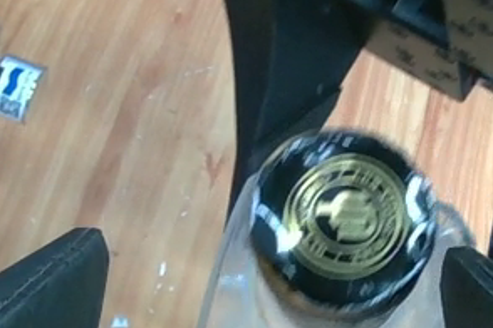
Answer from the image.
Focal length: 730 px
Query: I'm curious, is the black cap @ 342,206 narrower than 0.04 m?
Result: Yes
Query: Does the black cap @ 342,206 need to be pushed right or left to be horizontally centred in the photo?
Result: Left
